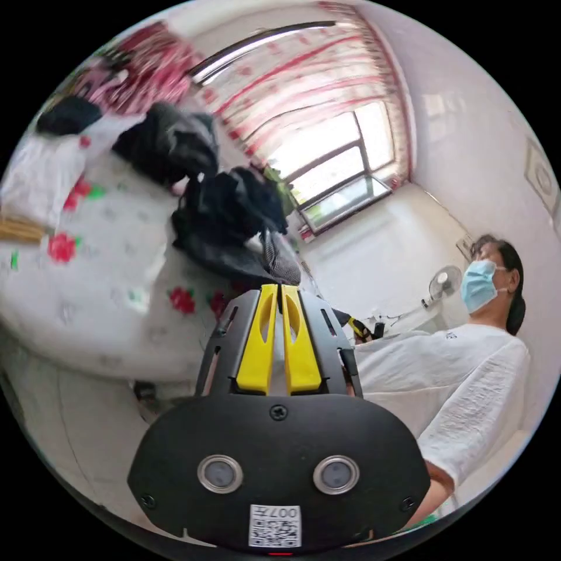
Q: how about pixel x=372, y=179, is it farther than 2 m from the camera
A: yes
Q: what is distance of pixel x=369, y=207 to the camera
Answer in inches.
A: 115.6 in
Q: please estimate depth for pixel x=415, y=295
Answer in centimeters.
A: 216.3 cm
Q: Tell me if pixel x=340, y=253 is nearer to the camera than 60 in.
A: no
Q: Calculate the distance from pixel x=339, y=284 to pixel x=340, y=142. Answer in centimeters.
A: 267.4 cm
